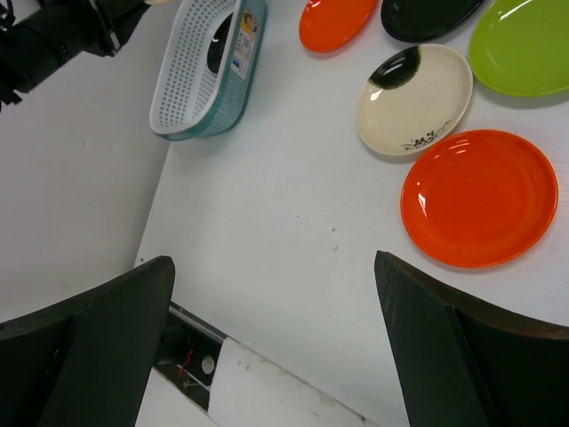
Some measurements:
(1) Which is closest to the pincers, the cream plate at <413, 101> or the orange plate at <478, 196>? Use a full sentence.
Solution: From the fingertips, the nearer of the cream plate at <413, 101> and the orange plate at <478, 196> is the orange plate.
